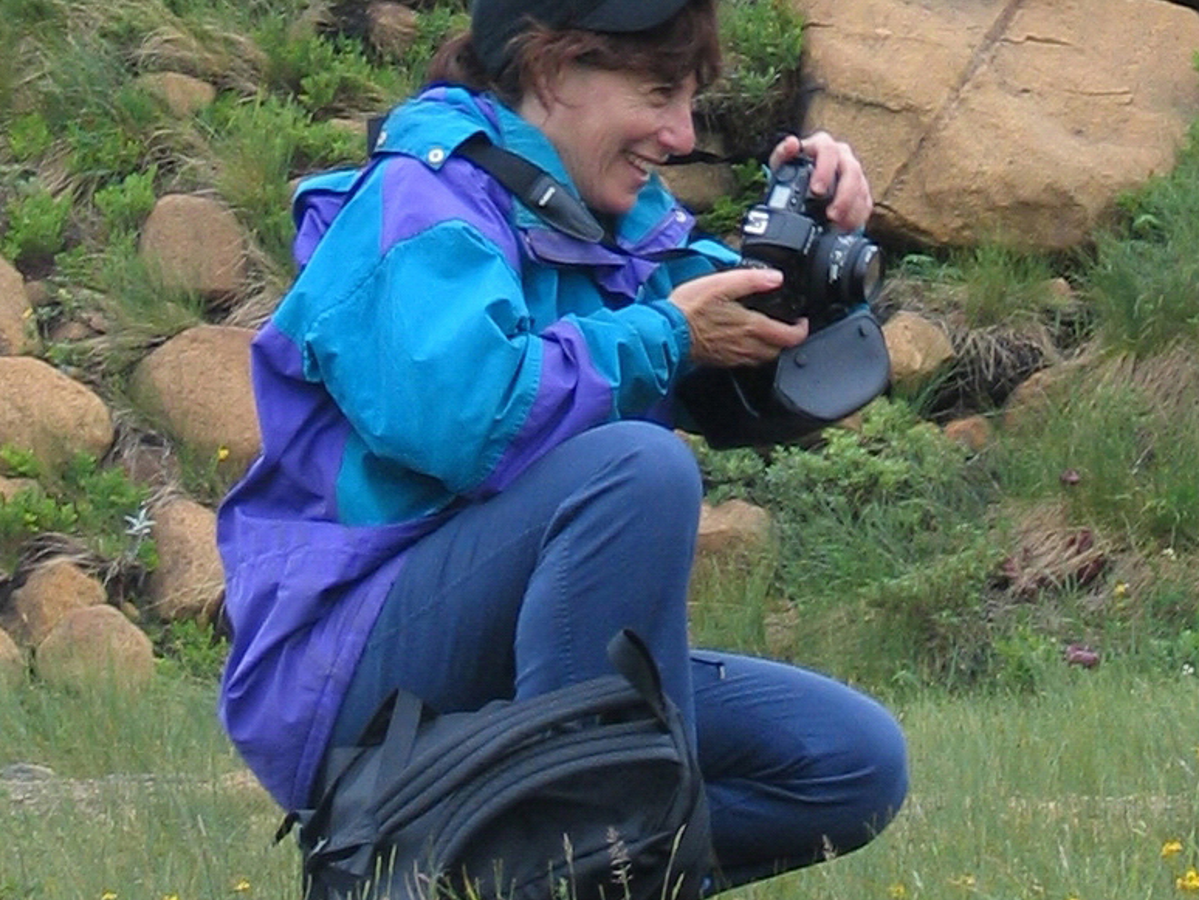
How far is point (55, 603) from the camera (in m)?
16.36
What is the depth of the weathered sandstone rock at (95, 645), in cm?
1564.8
